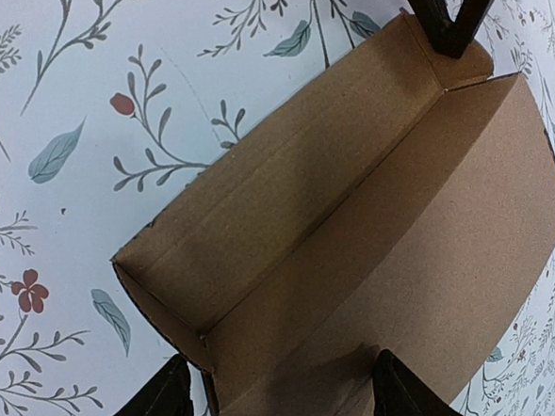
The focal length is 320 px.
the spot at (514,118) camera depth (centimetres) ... 11
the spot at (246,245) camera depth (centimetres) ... 12
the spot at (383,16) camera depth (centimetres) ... 14
